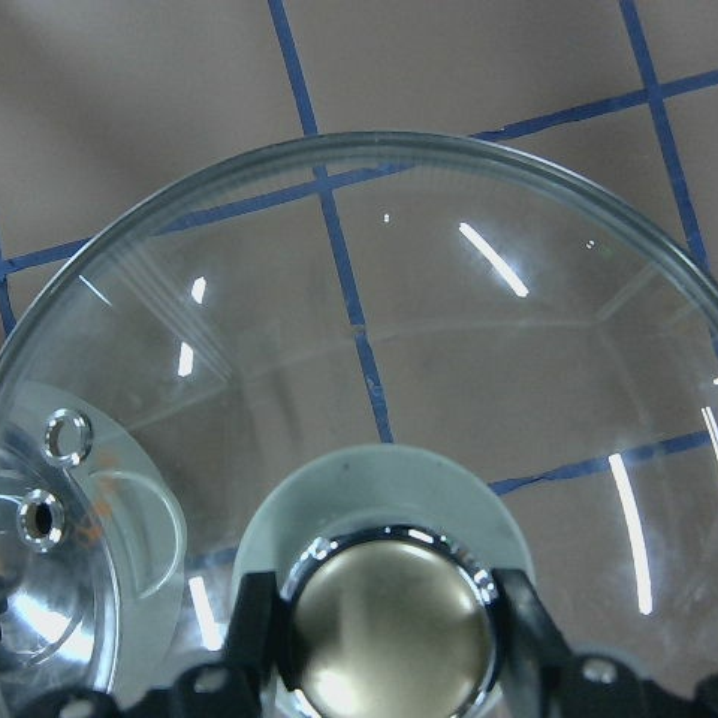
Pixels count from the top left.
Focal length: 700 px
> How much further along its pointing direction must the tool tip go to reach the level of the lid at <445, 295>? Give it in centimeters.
32.4 cm
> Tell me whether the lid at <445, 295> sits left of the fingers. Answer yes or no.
no
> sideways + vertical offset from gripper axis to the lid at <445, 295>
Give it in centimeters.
right 6.5 cm, then up 6.6 cm
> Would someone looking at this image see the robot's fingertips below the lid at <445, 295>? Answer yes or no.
yes
